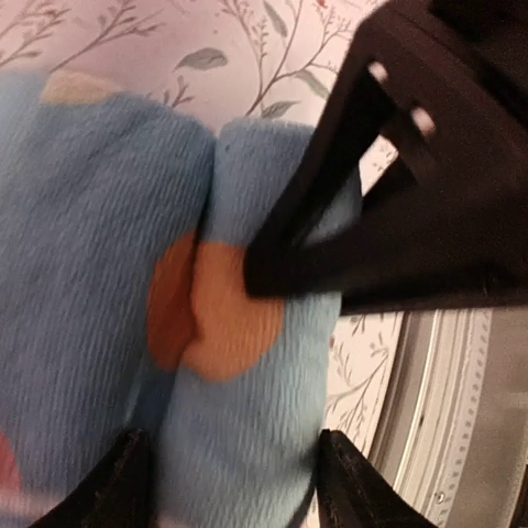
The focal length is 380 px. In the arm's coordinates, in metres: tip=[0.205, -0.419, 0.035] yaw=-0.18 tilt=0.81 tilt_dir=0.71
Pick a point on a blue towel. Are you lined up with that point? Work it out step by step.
Blue towel: pixel (78, 308)
Where the gripper would land if lowered vertically: (234, 448)
Gap right in the image ≈ -0.040 m
Gap up in the image ≈ 0.039 m
Image right, in the arm's axes = (cos(yaw), sin(yaw)) = (cos(-0.18), sin(-0.18)) = (0.984, -0.179)
Image up, in the arm's axes = (-sin(yaw), cos(yaw)) = (0.179, 0.984)
Move = gap right × image right + gap up × image up = -0.040 × (0.984, -0.179) + 0.039 × (0.179, 0.984) = (-0.032, 0.046) m
Goal = tip + move = (0.205, -0.419) + (-0.032, 0.046) = (0.173, -0.373) m
Length of the move = √((-0.032)² + 0.046²) = 0.056 m
Lined up (within 0.02 m)? 0.056 ≥ 0.02, so no
